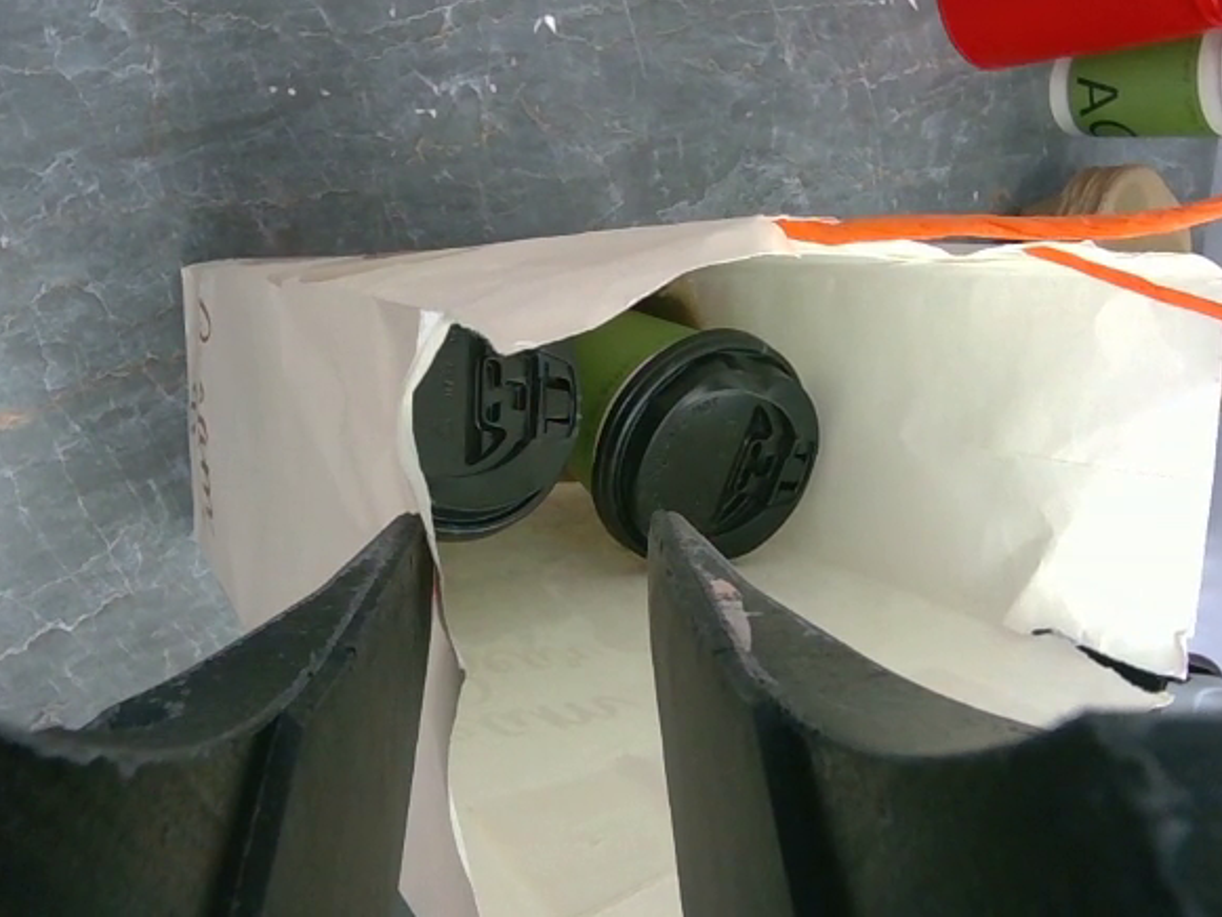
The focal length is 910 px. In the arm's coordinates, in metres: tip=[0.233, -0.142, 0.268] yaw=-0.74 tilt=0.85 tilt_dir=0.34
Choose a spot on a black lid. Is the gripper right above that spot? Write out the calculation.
Black lid: at (709, 423)
Spot straight below the gripper: (243, 376)
Error right in the image ≈ 0.130 m
Error up in the image ≈ -0.011 m
Image right, in the arm's axes = (cos(yaw), sin(yaw)) = (cos(-0.74), sin(-0.74)) = (0.738, -0.674)
Image up, in the arm's axes = (-sin(yaw), cos(yaw)) = (0.674, 0.738)
Move = error right · image right + error up · image up = 0.130 · (0.738, -0.674) + (-0.011) · (0.674, 0.738) = (0.089, -0.096) m
Goal = tip + move = (0.233, -0.142) + (0.089, -0.096) = (0.322, -0.238) m
Length of the move = √(0.089² + (-0.096)²) = 0.131 m
Lined up (within 0.02 m)? 0.131 ≥ 0.02, so no
